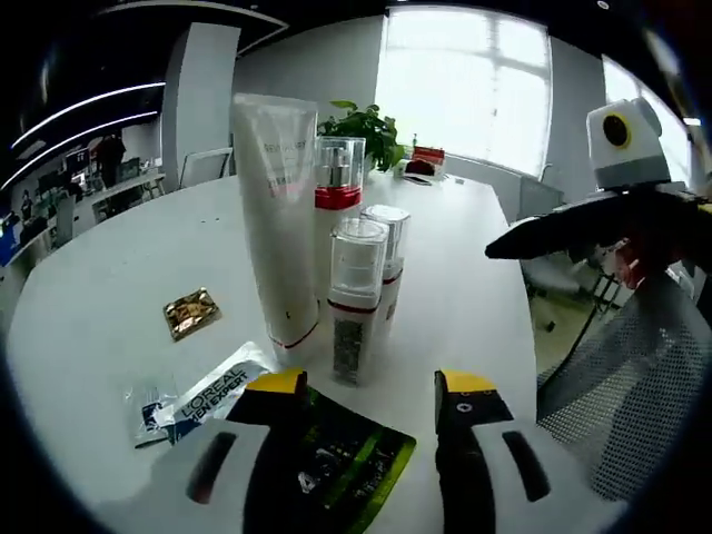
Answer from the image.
I want to know how far the red collar @ 338,199 is from the camera. Roughly is fine.
=> Depth: 15 cm.
Work out how far the gold packet @ 190,313 is from the silver sachet @ 217,389. Roughly is fine.
=> About 11 cm, straight-line.
Can you tell me which is farther away, the tall white tube @ 278,223 or the gold packet @ 190,313?
=> That's the gold packet.
Which one is closer to the lens, point 185,363 or point 503,180, in this image?
=> Should be point 185,363.
is point 227,328 behind the silver sachet @ 217,389 depth-wise
Write 1 for yes and 0 for no.
=> 1
how far away is point 453,395 from the camera in this shot
Roughly is fine.
=> The camera is 8 cm from point 453,395.
Would you say point 304,67 lies more than 340 cm from where the camera is? Write 1 for yes and 0 for no.
=> 0
I'd like the distance from the camera to point 549,194. Roughly is fine.
=> The depth is 119 cm.
